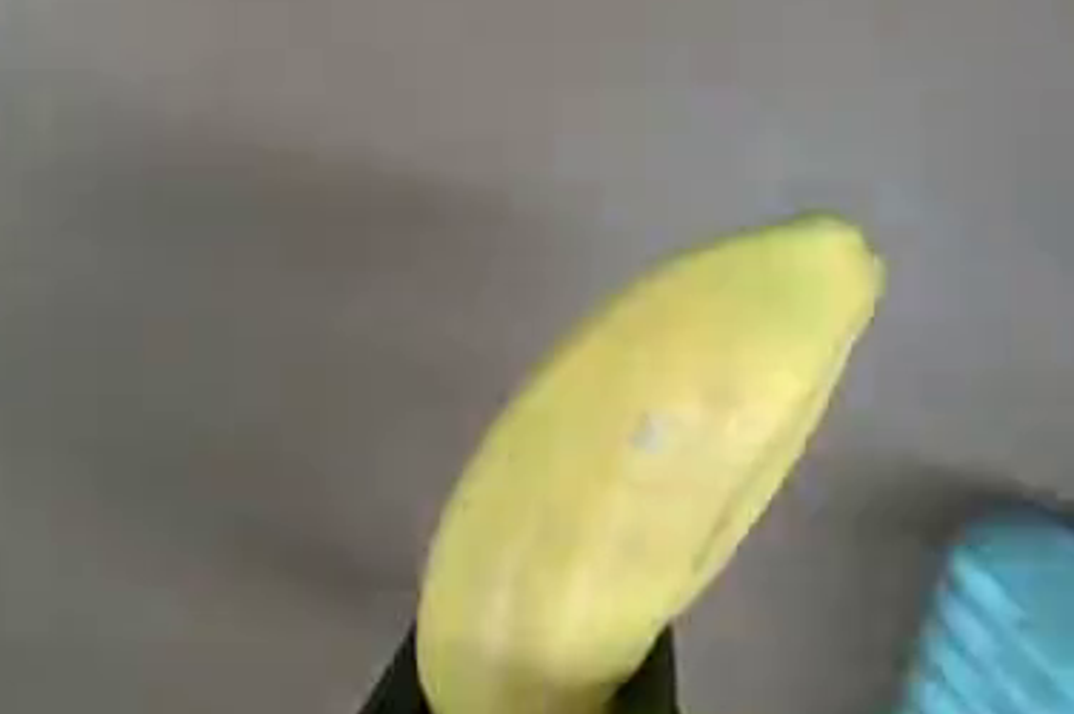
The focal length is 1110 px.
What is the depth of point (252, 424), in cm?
42.9
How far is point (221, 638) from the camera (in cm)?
43.5
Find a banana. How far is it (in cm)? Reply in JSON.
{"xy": [635, 458], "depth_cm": 13.5}
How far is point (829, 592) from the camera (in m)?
0.442
